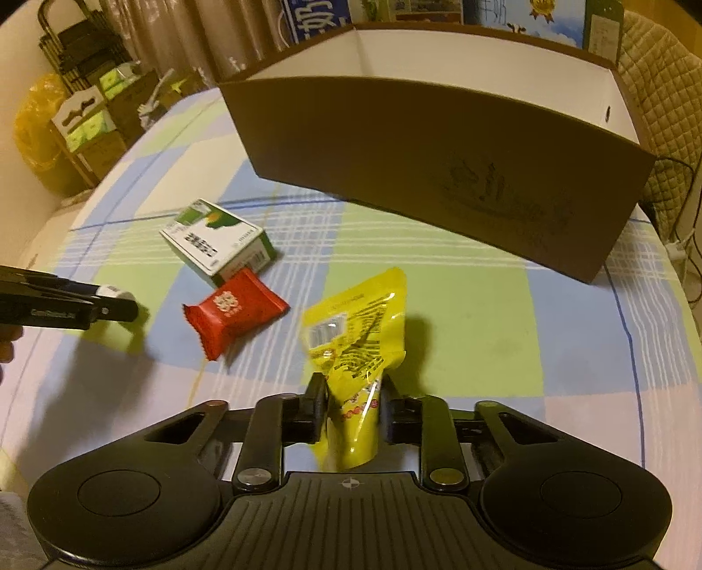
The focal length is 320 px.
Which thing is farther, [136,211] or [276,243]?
[136,211]

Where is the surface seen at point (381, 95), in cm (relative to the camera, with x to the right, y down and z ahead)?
(2.0, -13.0, 17.6)

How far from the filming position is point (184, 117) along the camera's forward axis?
1.729 feet

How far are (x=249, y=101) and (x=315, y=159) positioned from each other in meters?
0.082

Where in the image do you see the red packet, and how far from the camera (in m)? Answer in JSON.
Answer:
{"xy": [234, 314], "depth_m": 0.210}

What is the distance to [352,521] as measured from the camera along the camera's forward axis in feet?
0.152

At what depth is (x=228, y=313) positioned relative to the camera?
0.209 meters

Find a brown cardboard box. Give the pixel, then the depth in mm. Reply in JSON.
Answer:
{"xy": [438, 171], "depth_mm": 204}

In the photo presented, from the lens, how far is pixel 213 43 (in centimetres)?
117.4

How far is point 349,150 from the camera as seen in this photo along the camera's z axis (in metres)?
0.233

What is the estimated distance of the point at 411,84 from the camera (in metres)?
0.158

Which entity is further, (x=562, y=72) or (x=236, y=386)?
(x=562, y=72)

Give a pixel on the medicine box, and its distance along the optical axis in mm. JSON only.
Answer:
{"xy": [219, 241], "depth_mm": 242}

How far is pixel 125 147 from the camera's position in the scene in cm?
93.1

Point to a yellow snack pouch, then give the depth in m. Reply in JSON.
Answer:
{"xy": [355, 337], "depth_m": 0.146}

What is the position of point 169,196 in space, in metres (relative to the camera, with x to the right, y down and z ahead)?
(-0.232, -0.139, 0.360)

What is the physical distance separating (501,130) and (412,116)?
56 mm

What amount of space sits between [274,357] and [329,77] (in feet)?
0.630

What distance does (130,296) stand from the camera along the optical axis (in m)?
0.238

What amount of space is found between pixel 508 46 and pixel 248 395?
437mm

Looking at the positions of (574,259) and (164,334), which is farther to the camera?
(164,334)
